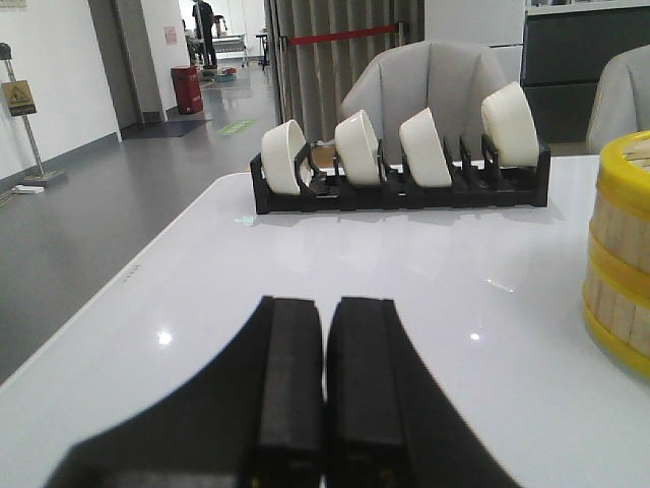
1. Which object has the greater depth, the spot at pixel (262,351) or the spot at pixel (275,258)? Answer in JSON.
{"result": "spot at pixel (275,258)"}
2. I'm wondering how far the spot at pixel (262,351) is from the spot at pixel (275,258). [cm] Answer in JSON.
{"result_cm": 50.1}
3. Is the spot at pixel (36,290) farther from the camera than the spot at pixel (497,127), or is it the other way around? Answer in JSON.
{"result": "spot at pixel (36,290)"}
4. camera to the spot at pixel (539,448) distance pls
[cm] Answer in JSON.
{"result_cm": 31.4}
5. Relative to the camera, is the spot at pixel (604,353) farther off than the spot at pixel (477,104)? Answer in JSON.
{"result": false}
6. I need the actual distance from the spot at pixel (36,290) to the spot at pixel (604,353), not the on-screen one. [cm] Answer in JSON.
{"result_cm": 248.6}
